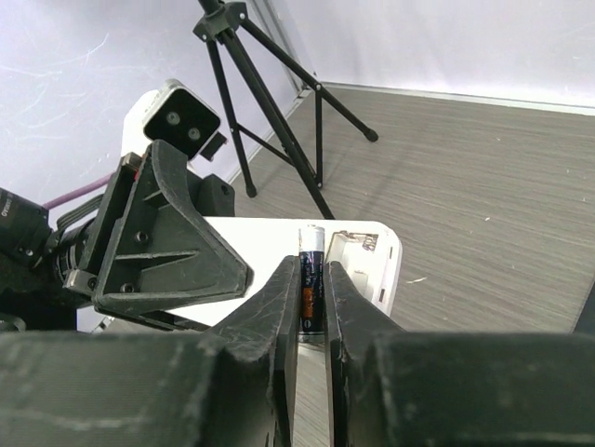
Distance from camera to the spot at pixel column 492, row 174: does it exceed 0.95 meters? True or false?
False
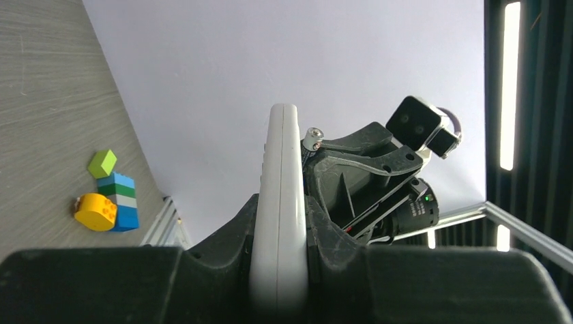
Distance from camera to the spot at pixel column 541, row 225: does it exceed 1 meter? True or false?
True
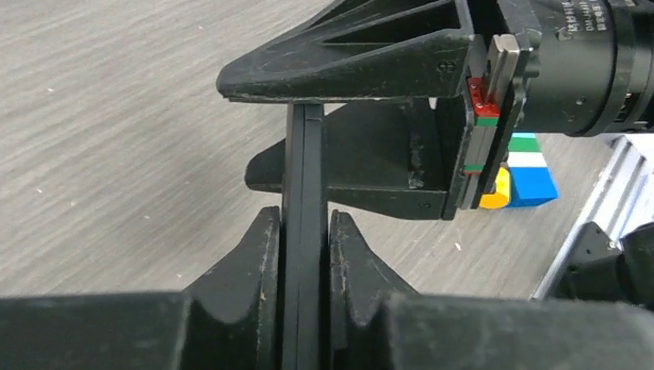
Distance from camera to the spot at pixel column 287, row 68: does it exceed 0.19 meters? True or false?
False
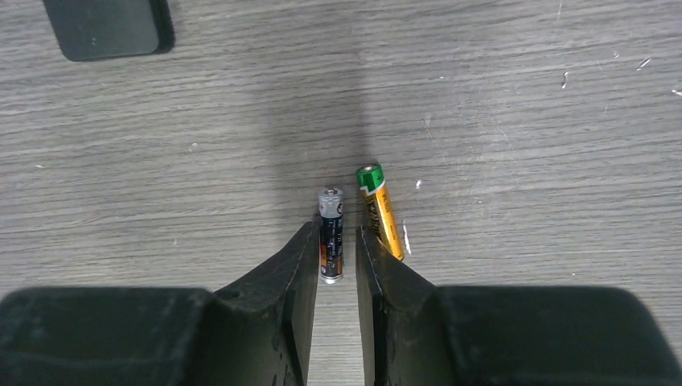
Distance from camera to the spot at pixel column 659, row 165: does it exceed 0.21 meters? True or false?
False
